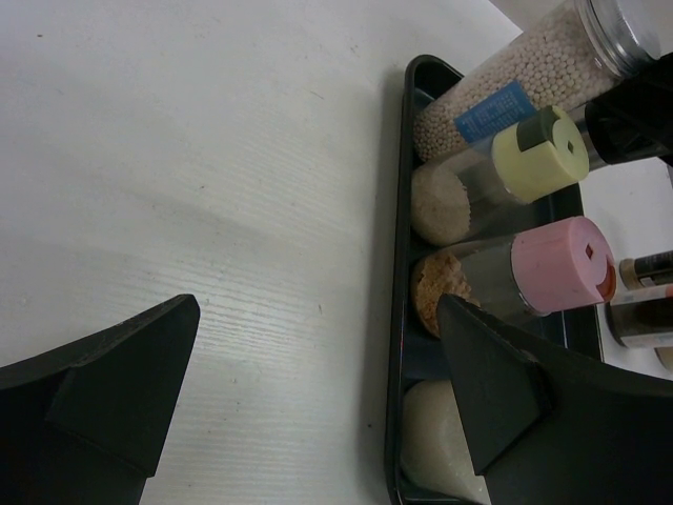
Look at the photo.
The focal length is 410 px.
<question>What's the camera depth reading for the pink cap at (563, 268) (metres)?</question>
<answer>0.204</answer>
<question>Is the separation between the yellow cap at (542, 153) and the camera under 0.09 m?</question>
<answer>No.</answer>
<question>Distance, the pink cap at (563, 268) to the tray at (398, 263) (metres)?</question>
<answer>0.094</answer>
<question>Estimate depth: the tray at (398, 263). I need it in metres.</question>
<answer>0.263</answer>
